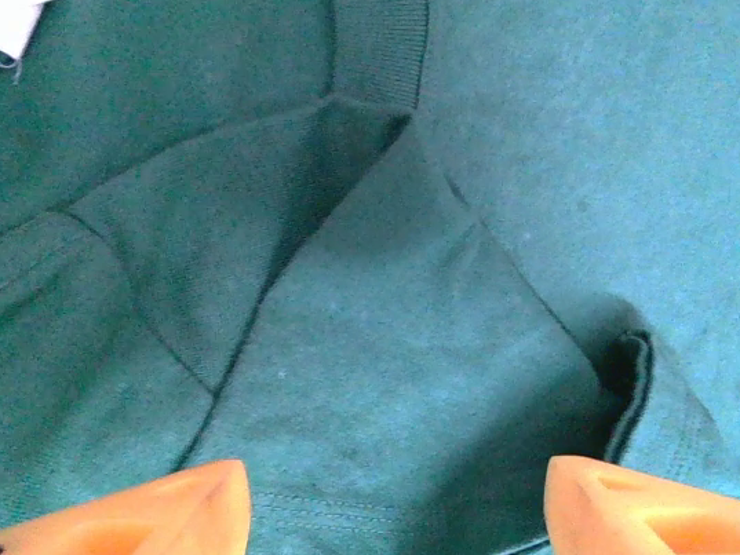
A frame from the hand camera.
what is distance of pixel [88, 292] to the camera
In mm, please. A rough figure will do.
121 mm
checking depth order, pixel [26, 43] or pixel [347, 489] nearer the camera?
Pixel [26, 43]
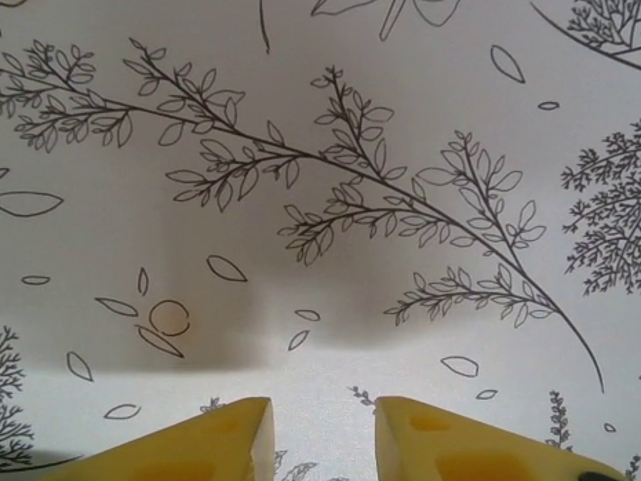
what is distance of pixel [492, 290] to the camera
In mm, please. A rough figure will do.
107 mm
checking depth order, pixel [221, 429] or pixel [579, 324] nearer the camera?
Pixel [221, 429]
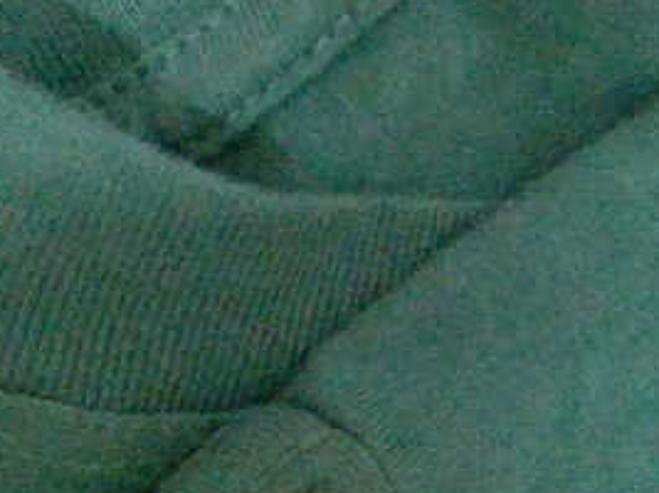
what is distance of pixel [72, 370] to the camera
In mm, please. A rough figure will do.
82 mm
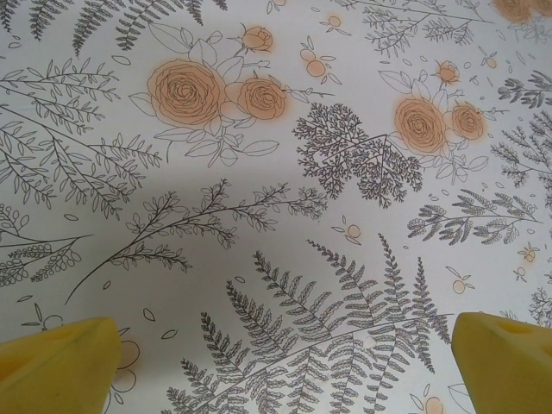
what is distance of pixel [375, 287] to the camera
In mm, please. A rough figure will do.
180 mm
